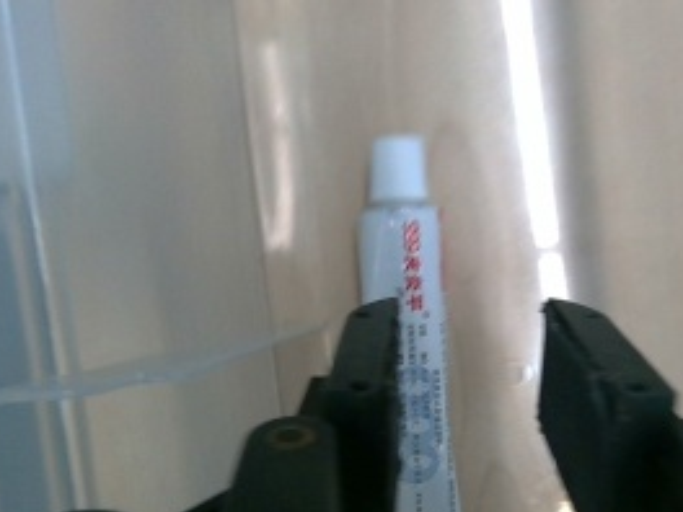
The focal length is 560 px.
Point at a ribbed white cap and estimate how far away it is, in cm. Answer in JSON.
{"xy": [399, 179], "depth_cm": 15.1}
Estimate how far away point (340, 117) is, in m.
0.16
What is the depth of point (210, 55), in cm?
15.7
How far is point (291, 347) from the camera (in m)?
0.16
